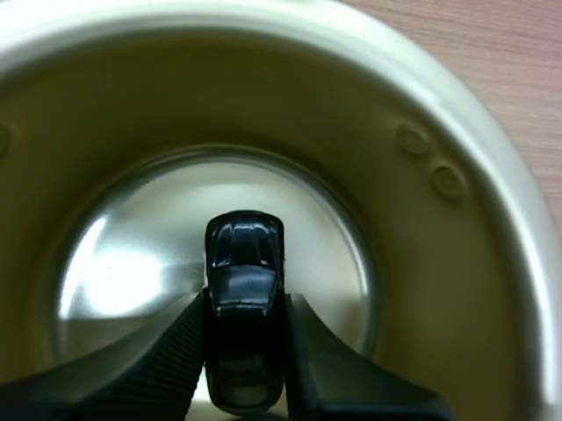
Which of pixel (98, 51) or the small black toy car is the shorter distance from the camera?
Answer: pixel (98, 51)
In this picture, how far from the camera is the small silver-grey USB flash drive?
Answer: small silver-grey USB flash drive not found
